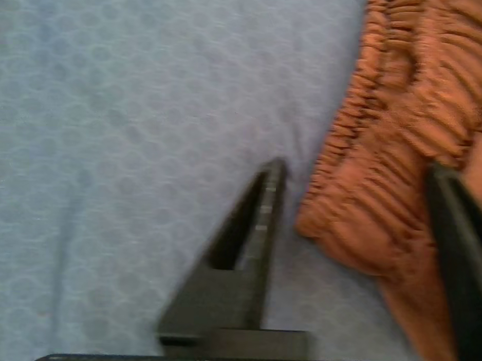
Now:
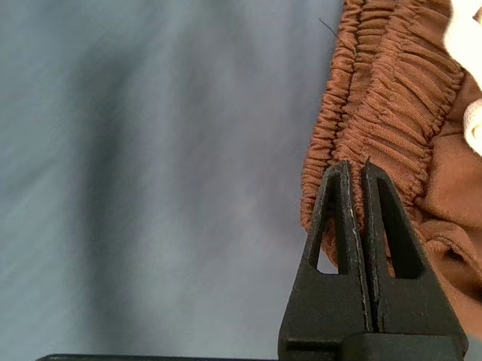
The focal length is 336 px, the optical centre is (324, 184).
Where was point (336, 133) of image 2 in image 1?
moved
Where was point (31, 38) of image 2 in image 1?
out of view
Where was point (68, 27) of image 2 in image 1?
out of view
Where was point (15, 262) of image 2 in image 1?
out of view
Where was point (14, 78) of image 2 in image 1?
out of view
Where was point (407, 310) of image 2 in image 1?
on the gripper
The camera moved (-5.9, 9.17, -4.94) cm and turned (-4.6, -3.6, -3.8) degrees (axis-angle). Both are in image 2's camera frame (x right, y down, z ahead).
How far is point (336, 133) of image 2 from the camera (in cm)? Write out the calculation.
In image 1: it moved, so can't triangulate
Depth by eye ≈ 14.5 cm
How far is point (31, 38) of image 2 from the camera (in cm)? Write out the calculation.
In image 1: out of view, so can't triangulate
Depth by eye ≈ 12.7 cm
